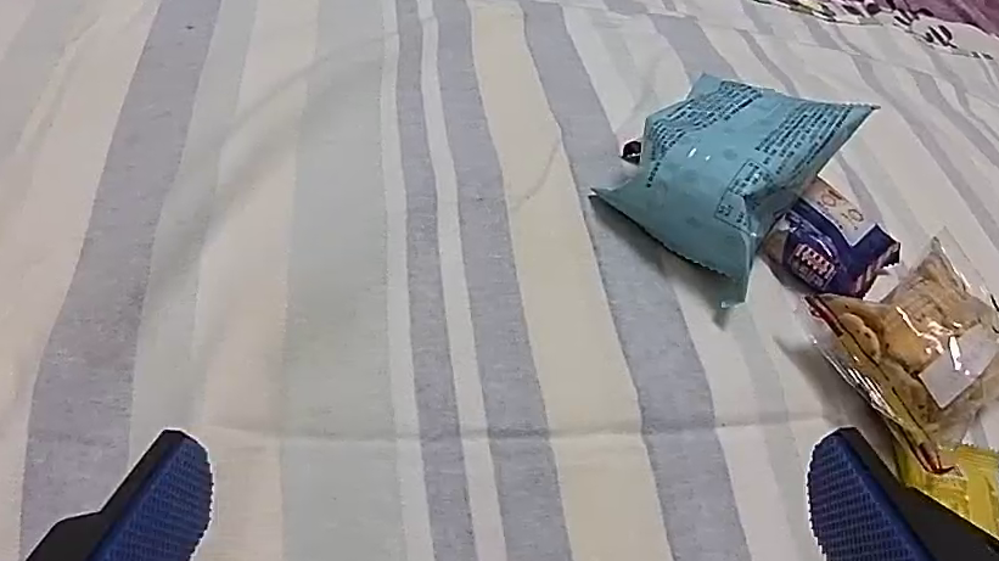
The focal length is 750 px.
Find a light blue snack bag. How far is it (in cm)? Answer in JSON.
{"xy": [724, 160], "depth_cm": 25.9}
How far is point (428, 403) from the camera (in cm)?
21.9
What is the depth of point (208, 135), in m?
0.275
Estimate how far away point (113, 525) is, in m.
0.081
